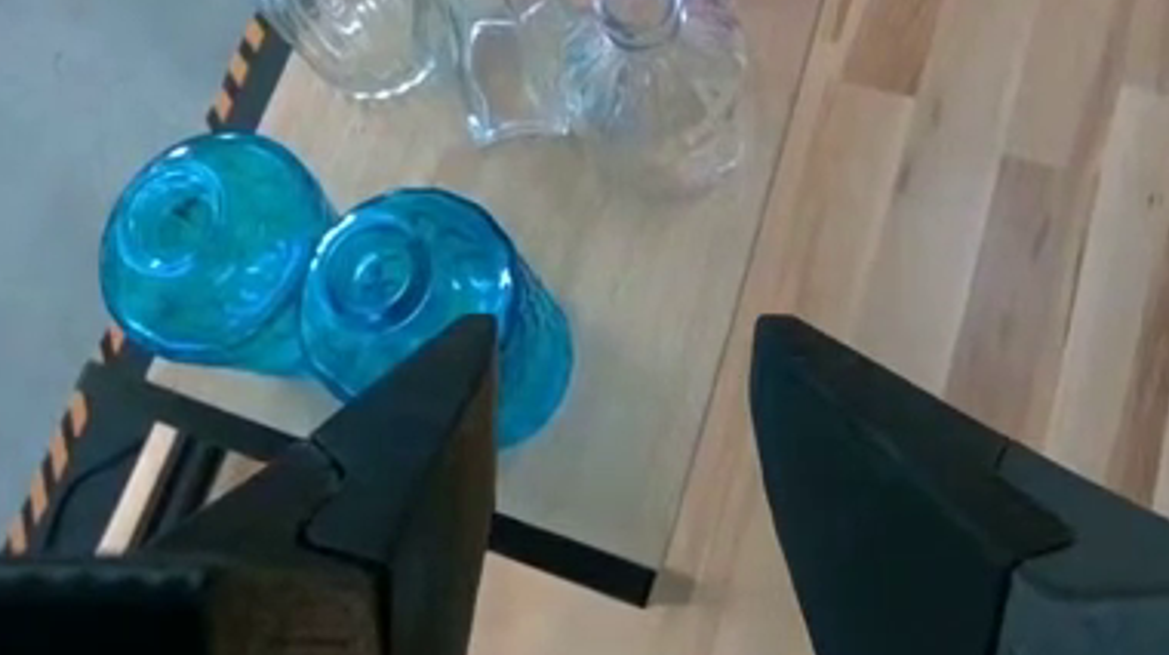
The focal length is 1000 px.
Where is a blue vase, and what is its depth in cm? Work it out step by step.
Position in the image: (223, 213)
Edge pixels: (194, 360), (235, 133)
Apparent size = sqrt((235 - 194)**2 + (360 - 133)**2) = 231 px
Physical size ~ 6.6 cm
Distance from the camera = focal length * physical size / apparent size = 1000 * 6.6 / 231 = 28.6 cm
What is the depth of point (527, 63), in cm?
36.4
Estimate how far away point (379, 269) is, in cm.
24.8
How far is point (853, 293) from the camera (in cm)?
46.6
